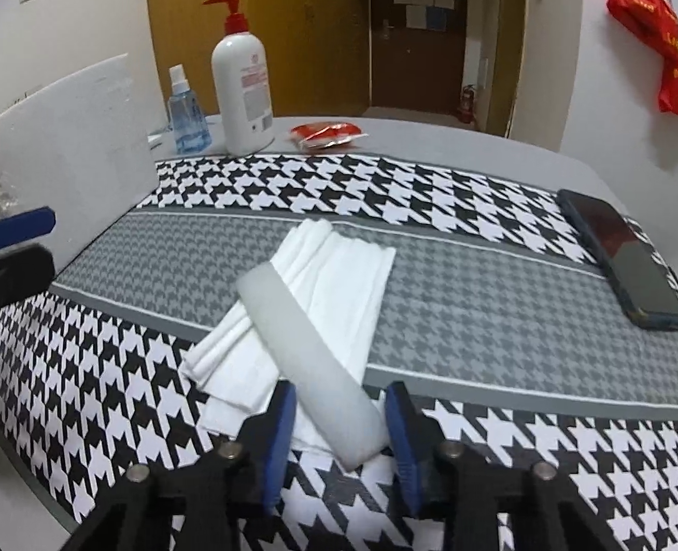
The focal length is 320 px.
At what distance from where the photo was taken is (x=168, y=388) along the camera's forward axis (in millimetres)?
131

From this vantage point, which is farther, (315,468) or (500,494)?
(315,468)

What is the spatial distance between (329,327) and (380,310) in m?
0.031

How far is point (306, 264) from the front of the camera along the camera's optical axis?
0.174 metres

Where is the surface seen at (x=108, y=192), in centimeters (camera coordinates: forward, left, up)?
(24.0, 22.1, 8.7)

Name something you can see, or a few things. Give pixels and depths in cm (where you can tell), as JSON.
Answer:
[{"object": "dark phone", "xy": [619, 261]}, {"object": "blue spray bottle", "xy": [186, 116], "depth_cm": 35.0}, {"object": "folded white cloth", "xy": [334, 287], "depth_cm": 16.5}, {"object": "long white foam strip", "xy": [308, 354], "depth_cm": 13.1}]

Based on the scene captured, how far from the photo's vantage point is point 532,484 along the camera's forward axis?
2.18 inches

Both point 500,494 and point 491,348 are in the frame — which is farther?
point 491,348

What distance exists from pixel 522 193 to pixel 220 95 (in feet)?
1.058

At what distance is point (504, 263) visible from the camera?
0.188 metres

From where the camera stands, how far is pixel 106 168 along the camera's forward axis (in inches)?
9.01

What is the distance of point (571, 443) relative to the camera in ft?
0.325

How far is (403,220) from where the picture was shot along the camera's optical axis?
22.5 cm

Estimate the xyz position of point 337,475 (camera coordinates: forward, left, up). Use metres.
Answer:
(0.102, 0.001, -0.074)

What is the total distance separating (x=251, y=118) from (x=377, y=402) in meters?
0.318

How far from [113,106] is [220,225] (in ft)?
0.571

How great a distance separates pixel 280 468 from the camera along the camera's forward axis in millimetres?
79

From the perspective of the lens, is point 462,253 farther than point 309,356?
Yes
